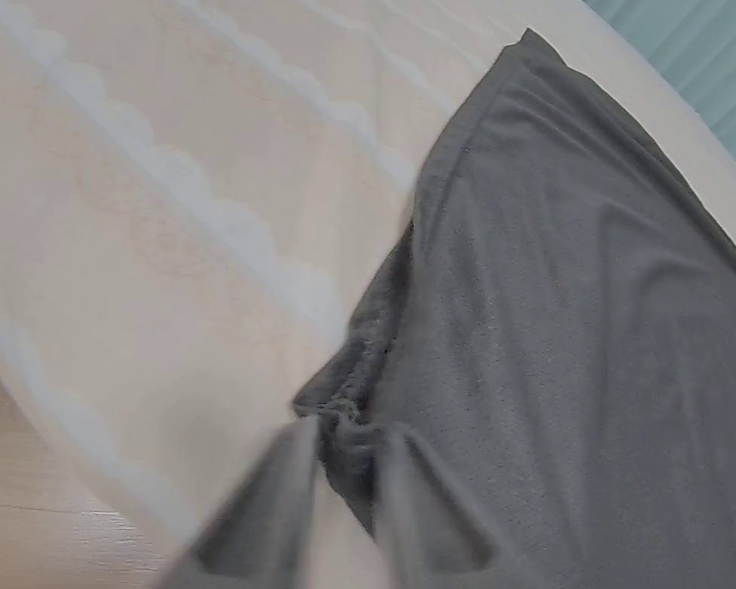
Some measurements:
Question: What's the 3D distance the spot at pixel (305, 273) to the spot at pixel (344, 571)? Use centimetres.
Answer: 8.9 cm

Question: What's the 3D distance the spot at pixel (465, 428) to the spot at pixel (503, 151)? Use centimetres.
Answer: 14.8 cm

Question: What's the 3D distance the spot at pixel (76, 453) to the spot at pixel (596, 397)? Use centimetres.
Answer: 18.3 cm

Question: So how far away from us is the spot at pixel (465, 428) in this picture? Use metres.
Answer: The depth is 0.119 m.

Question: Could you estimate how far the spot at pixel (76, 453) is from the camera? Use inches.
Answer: It's about 3.6 in away.

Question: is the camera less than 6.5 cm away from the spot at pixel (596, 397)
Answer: No.

